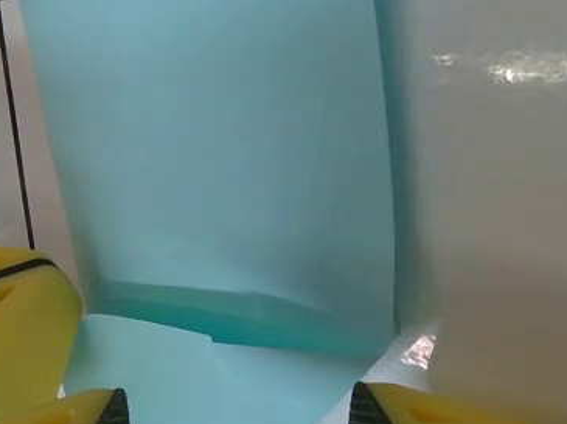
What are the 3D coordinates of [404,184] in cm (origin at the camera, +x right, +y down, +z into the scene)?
(1.8, -0.4, 9.4)

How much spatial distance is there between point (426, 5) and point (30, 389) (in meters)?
0.106

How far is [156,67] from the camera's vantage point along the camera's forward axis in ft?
0.418

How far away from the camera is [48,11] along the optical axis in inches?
5.98

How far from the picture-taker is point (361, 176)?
0.099 meters

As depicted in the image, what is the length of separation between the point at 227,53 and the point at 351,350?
0.189 ft

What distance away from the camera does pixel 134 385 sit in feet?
0.519

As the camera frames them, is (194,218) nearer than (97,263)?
Yes

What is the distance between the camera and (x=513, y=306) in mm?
87

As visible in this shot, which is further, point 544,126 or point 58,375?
point 58,375

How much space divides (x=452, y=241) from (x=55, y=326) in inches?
3.50

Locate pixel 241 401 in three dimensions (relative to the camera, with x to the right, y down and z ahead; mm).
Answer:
(-9, 40, 131)

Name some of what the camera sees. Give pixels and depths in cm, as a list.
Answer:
- sheet [212,76]: 11.6 cm

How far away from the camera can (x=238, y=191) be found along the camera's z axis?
11.9cm

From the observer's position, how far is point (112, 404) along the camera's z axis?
8.2 cm

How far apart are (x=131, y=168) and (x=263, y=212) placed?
0.043 metres

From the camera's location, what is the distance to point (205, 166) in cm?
12.4

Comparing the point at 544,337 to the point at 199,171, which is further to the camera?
the point at 199,171
